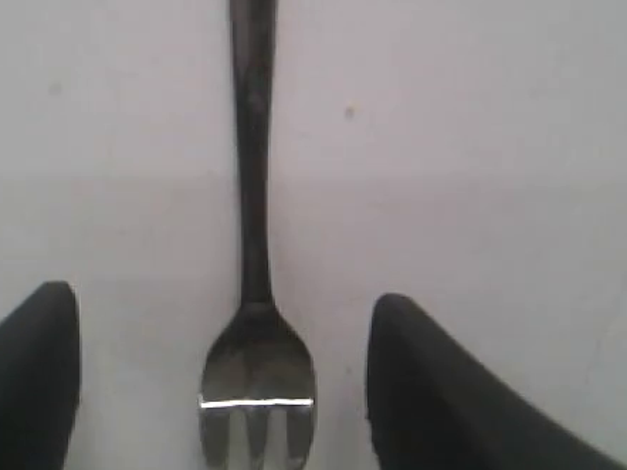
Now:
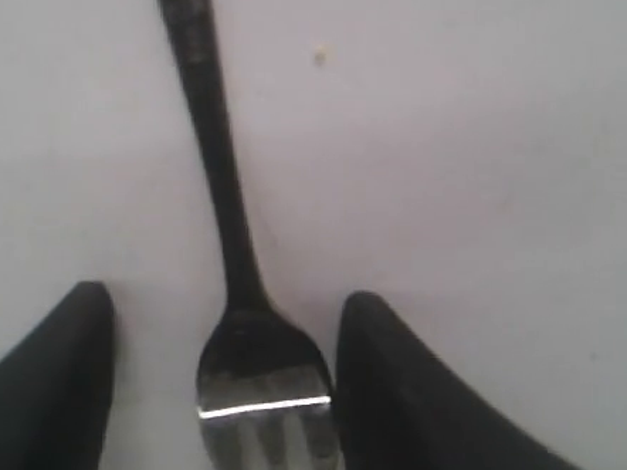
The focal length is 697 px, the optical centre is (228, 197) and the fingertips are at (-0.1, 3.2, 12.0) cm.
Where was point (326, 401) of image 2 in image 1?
[309, 403]
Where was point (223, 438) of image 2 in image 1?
[214, 427]
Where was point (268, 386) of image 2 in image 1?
[263, 385]
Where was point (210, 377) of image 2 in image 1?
[214, 371]
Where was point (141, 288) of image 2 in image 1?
[159, 292]
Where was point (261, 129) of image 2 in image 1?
[291, 167]
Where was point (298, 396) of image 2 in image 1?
[287, 396]
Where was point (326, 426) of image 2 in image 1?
[306, 425]
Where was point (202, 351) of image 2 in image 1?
[210, 347]
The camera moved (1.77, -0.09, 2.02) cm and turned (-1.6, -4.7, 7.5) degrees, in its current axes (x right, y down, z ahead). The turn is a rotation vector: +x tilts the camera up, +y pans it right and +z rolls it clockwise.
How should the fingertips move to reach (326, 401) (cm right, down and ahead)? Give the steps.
Match in image 1: (309, 403)
Lens distortion: small
With the camera's turn undone = (309, 403) rotated by (1.6, 4.7, -7.5) degrees = (392, 369)
Disparity in x = 392 - 326 = 66 px
Pixels from centre = 392 - 228 = 164 px
Depth = (focal length * move right - pixels from centre * move ahead) / disparity = (697 * 1.77 - 164 * 2.02) / 66 = (1233.69 - 331.28) / 66 = 902.41 / 66 = 13.7 cm
Right of the camera = (x - centre x) * depth / focal length = (326 - 228) * 13.7 / 697 = 1.9 cm
Down from the camera = (y - centre y) * depth / focal length = (401 - 197) * 13.7 / 697 = 4.0 cm
From the fingertips = (right, down, depth) - fingertips = (1.9, 4.0, 13.7) - (-0.1, 3.2, 12.0) = (2.0, 0.8, 1.7) cm
If I closed now, would that point be between the fingertips? maybe
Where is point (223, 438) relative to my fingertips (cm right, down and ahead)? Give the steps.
Match in image 1: (214, 427)
Lens distortion: small
With the camera's turn undone = (214, 427) rotated by (1.6, 4.7, -7.5) degrees = (300, 403)
Disparity in x = 300 - 223 = 77 px
Pixels from centre = 300 - 228 = 72 px
Depth = (focal length * move right - pixels from centre * move ahead) / disparity = (697 * 1.77 - 72 * 2.02) / 77 = (1233.69 - 145.44) / 77 = 1088.25 / 77 = 14.1 cm
Right of the camera = (x - centre x) * depth / focal length = (223 - 228) * 14.1 / 697 = -0.1 cm
Down from the camera = (y - centre y) * depth / focal length = (438 - 197) * 14.1 / 697 = 4.9 cm
From the fingertips = (right, down, depth) - fingertips = (-0.1, 4.9, 14.1) - (-0.1, 3.2, 12.0) = (0.0, 1.7, 2.1) cm
If I closed now, would that point be between the fingertips? no
